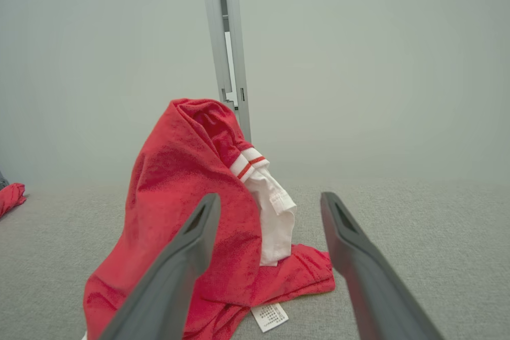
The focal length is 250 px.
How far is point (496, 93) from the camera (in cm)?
59.6
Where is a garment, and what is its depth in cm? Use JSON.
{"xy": [192, 164], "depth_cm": 18.9}
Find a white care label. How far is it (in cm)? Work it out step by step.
Position in the image: (271, 316)
Opposite edges: (256, 321), (281, 308)
Apparent size = sqrt((281 - 256)^2 + (321 - 308)^2) = 28 px
True size ≈ 2.5 cm
Depth = focal length * true size / apparent size = 250 * 2.5 / 28 = 22.3 cm
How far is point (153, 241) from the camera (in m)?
0.172
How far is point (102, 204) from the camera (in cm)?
42.1
